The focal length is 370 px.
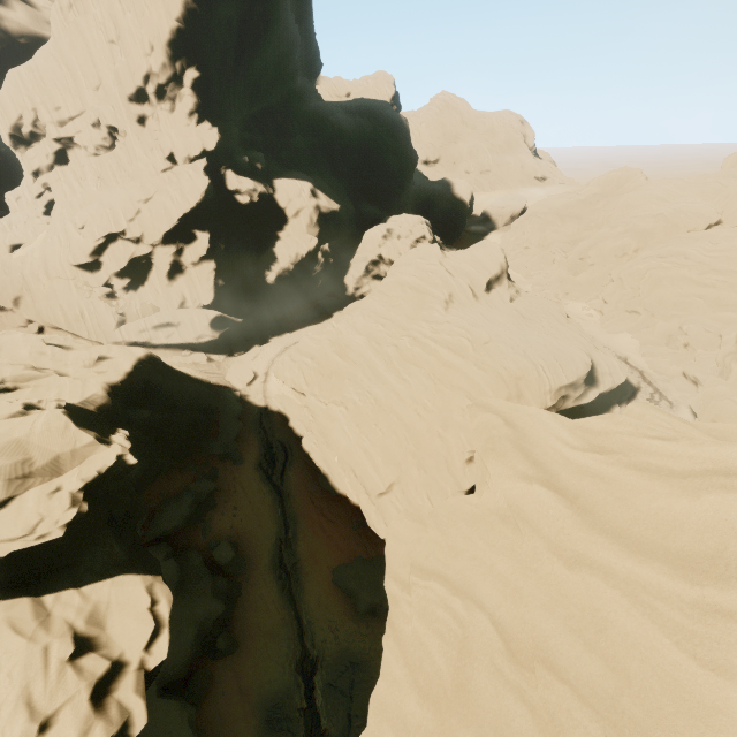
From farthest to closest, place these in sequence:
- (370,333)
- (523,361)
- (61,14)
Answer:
(61,14)
(370,333)
(523,361)

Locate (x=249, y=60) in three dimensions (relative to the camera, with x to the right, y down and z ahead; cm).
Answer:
(-1499, -3874, 4634)

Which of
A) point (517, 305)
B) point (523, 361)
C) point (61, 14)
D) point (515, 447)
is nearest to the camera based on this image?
point (515, 447)

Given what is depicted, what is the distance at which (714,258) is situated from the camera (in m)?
38.7

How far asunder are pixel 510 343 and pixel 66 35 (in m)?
71.9

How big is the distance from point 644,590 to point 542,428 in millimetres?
3459

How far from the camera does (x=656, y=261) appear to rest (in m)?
41.3

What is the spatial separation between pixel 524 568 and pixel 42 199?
80107mm

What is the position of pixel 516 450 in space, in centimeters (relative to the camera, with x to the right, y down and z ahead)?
(339, 189, 844)

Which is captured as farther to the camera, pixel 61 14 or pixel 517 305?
pixel 61 14

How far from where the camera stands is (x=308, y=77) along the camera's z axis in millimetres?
62094

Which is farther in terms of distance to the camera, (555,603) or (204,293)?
(204,293)

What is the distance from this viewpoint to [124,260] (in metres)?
43.6

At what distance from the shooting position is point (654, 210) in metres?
48.2

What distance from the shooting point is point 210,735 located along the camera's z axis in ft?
69.2

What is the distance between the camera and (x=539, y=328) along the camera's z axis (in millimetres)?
34156

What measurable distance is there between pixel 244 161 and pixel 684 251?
53.0 m

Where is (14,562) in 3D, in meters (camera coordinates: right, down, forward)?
(-12.30, 6.74, 12.80)

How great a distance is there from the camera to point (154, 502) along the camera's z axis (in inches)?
1098

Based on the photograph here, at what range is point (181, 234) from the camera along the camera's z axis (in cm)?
4372

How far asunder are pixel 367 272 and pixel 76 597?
49365 mm

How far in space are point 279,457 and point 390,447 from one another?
1315 cm

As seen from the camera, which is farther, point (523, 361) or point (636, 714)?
point (523, 361)
